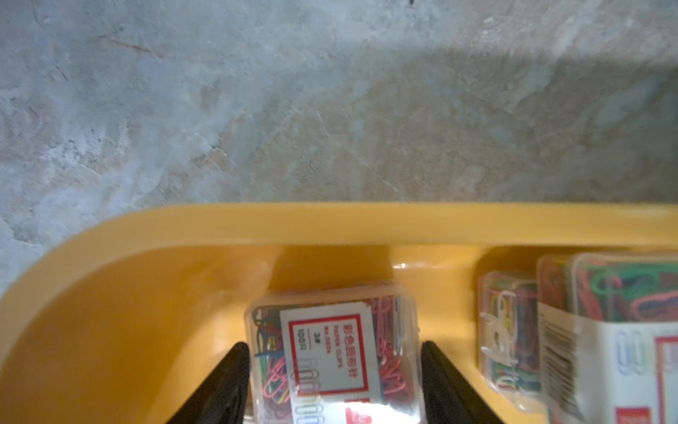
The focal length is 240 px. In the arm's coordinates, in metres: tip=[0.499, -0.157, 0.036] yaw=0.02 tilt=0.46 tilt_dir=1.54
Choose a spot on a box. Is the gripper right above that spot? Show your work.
Box: pixel (332, 363)
Spot straight below the gripper: (335, 351)
Error right in the image ≈ -0.001 m
Error up in the image ≈ -0.002 m
Image right, in the arm's axes = (cos(yaw), sin(yaw)) = (cos(0.02), sin(0.02)) = (1.000, 0.020)
Image up, in the arm's axes = (-sin(yaw), cos(yaw)) = (-0.020, 1.000)
Move = error right · image right + error up · image up = -0.001 · (1.000, 0.020) + (-0.002) · (-0.020, 1.000) = (-0.001, -0.002) m
Goal = tip + move = (0.499, -0.157) + (-0.001, -0.002) = (0.498, -0.159) m
Length of the move = √((-0.001)² + (-0.002)²) = 0.002 m
Lined up (within 0.02 m)? 0.002 < 0.02, so yes
